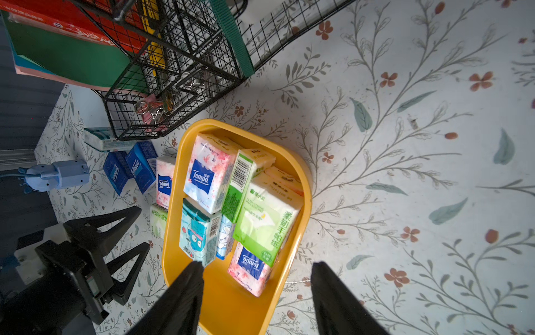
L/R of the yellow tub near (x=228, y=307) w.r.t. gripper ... Left.
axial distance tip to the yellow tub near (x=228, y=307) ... 9.1 cm.
